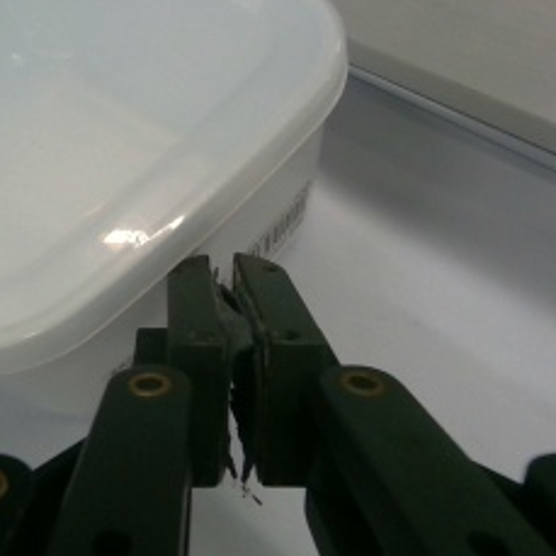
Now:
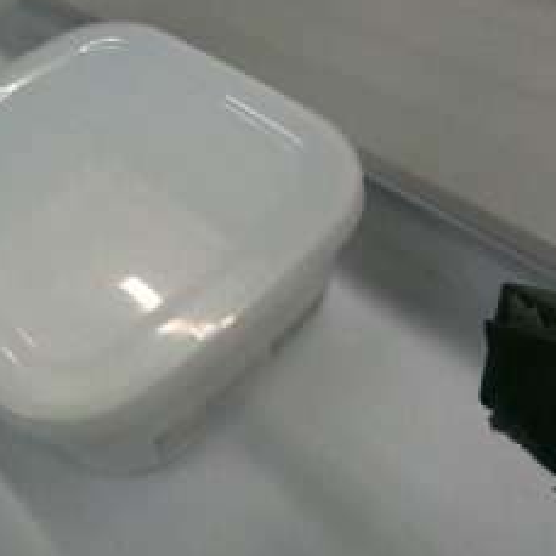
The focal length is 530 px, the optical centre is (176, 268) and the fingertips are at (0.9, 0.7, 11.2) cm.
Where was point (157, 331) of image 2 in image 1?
[99, 234]
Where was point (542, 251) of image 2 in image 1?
out of view
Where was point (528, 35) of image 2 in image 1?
out of view
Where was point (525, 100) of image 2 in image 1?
out of view
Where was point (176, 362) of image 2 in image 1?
[122, 267]
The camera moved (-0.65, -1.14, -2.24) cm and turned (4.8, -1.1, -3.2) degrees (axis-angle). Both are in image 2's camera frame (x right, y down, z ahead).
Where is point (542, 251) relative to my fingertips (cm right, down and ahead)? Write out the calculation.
In image 1: out of view, so can't triangulate
Depth by eye ≈ 17.0 cm
Right of the camera ≈ 11.9 cm
Down from the camera ≈ -0.6 cm
From the fingertips = (right, down, depth) - fingertips = (11.9, -0.6, 17.0) - (0.9, 0.7, 11.2) = (11.0, -1.3, 5.8) cm
Is that point where the fingertips would close? no
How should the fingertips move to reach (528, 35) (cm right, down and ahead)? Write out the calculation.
In image 1: out of view, so can't triangulate
Depth by eye ≈ 22.2 cm
Right of the camera ≈ 14.9 cm
Down from the camera ≈ -9.9 cm
From the fingertips = (right, down, depth) - fingertips = (14.9, -9.9, 22.2) - (0.9, 0.7, 11.2) = (14.0, -10.6, 11.0) cm
Is that point where the fingertips would close? no
